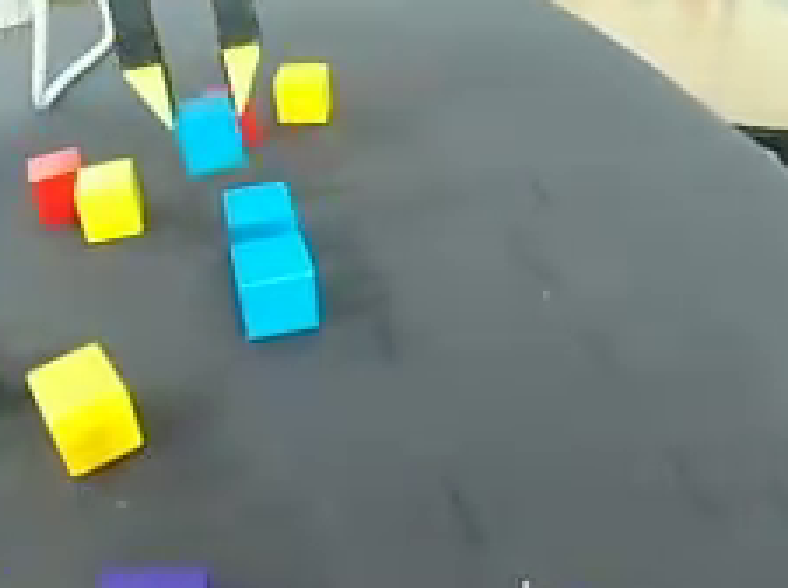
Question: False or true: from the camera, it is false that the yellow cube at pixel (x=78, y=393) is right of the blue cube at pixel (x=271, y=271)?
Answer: true

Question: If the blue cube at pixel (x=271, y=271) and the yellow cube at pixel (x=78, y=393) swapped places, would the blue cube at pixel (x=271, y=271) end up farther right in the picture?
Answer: no

